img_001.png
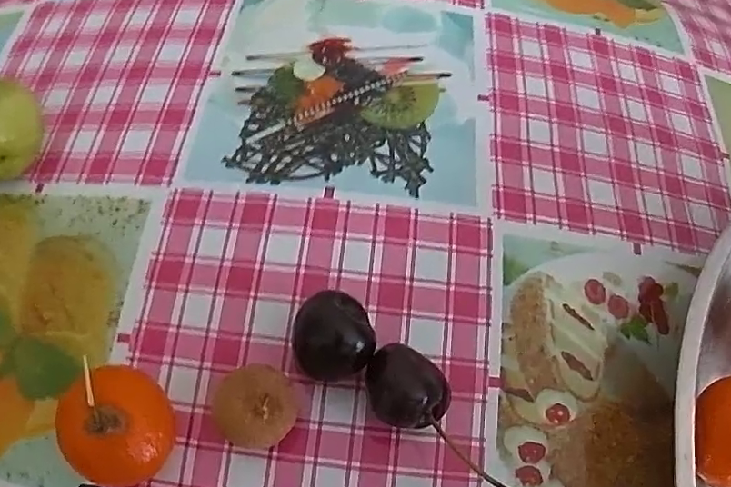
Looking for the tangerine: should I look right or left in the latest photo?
left
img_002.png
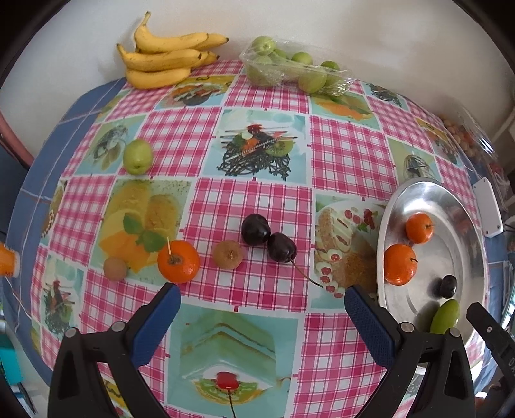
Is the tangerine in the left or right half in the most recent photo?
left
